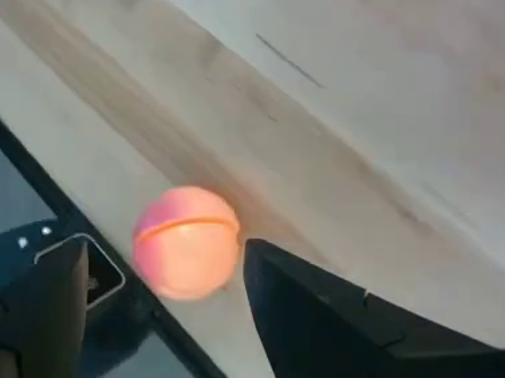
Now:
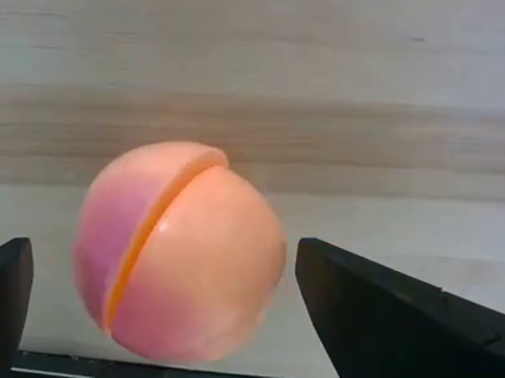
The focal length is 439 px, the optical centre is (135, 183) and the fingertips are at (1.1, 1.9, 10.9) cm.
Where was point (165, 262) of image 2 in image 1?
[170, 244]
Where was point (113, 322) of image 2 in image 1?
[136, 247]
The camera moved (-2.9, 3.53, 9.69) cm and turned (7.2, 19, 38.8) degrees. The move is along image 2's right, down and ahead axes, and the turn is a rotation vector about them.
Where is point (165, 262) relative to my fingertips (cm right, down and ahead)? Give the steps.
Match in image 1: (170, 244)
Lens distortion: small
With the camera's turn undone = (170, 244) rotated by (-7.2, -19, -38.8) degrees = (83, 311)
Parallax in x = 83 - 165 = -82 px
Pixels from centre = 83 - 135 = -52 px
Depth = (focal length * move right - pixels from centre * move ahead) / parallax = (439 * (-2.9) - (-52) * 9.69) / (-82) = (-1273.1 - (-503.88)) / (-82) = -769.22 / (-82) = 9.4 cm
Right of the camera = (x - centre x) * depth / focal length = (165 - 135) * 9.4 / 439 = 0.6 cm
Down from the camera = (y - centre y) * depth / focal length = (262 - 183) * 9.4 / 439 = 1.7 cm
Offset = (right, down, depth) - fingertips = (0.6, 1.7, 9.4) - (1.1, 1.9, 10.9) = (-0.5, -0.2, -1.5) cm
Would closing now pinch that exact spot? yes
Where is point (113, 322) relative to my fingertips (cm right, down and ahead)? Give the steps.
Match in image 1: (136, 247)
Lens distortion: small
With the camera's turn undone = (136, 247) rotated by (-7.2, -19, -38.8) degrees = (58, 338)
Parallax in x = 58 - 113 = -55 px
Pixels from centre = 58 - 135 = -77 px
Depth = (focal length * move right - pixels from centre * move ahead) / parallax = (439 * (-2.9) - (-77) * 9.69) / (-55) = (-1273.1 - (-746.13)) / (-55) = -526.97 / (-55) = 9.6 cm
Right of the camera = (x - centre x) * depth / focal length = (113 - 135) * 9.6 / 439 = -0.5 cm
Down from the camera = (y - centre y) * depth / focal length = (322 - 183) * 9.6 / 439 = 3.0 cm
Offset = (right, down, depth) - fingertips = (-0.5, 3.0, 9.6) - (1.1, 1.9, 10.9) = (-1.6, 1.1, -1.3) cm
Would closing now pinch that exact spot? yes
